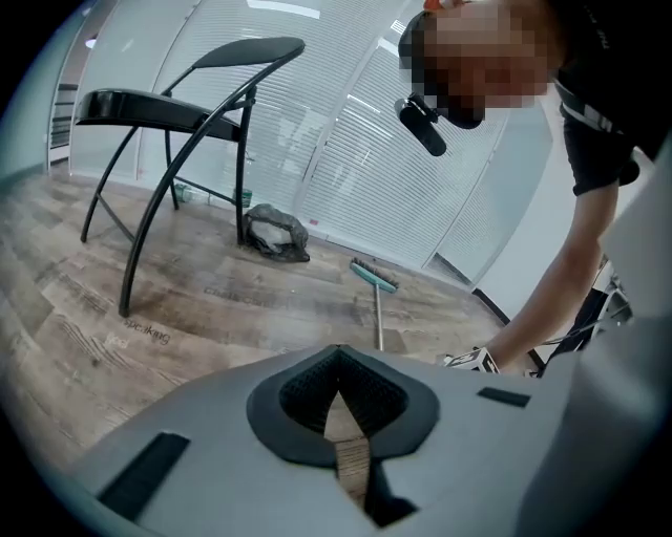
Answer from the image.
What is the direct line distance between pixel (303, 130) and pixel (450, 324)? (in centimeters) No need to be exact. Spell it out. -> one hundred twenty-seven centimetres
Pixel (248, 135): less than 39 centimetres from camera? Return a boolean. -> false
Work out how far pixel (318, 376) is from the camera's viewpoint. (in centimeters) No need to be exact. Spell it out. -> eight centimetres
Camera-to-pixel (429, 253) range? (in centimeters) No need to be exact. Spell it out. -> one hundred nineteen centimetres
Pixel (303, 130) is how far from the camera? (in centimeters) No need to be exact. Spell it out. -> sixty-three centimetres
